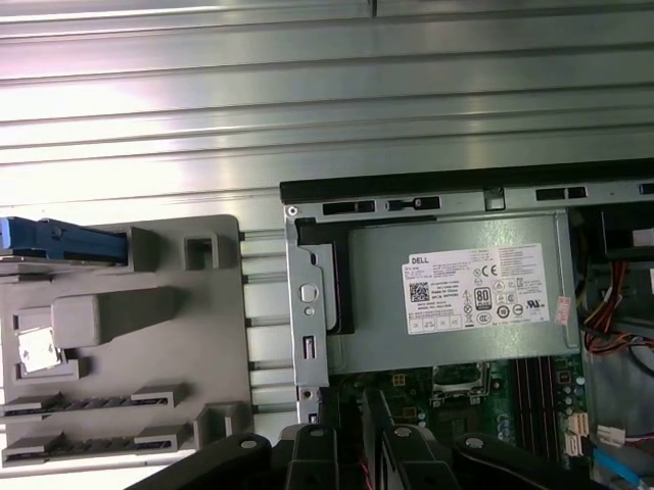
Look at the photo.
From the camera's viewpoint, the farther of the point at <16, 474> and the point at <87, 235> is the point at <16, 474>.
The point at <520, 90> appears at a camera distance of 0.385 m.
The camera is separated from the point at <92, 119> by 0.375 m.
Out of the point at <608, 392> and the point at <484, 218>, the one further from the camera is the point at <608, 392>.
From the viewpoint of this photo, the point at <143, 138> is 0.375 m away.
